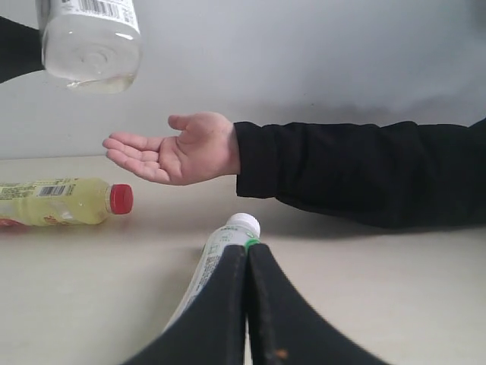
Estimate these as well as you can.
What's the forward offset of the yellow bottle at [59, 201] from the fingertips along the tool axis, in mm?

334

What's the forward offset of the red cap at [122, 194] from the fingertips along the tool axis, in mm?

353

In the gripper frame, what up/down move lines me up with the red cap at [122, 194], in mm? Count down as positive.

133

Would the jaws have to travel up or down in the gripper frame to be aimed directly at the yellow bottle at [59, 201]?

down

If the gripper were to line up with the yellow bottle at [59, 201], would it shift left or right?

left

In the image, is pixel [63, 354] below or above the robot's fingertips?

below

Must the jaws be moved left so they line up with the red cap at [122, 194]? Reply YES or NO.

YES

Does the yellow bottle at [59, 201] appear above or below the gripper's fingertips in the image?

above

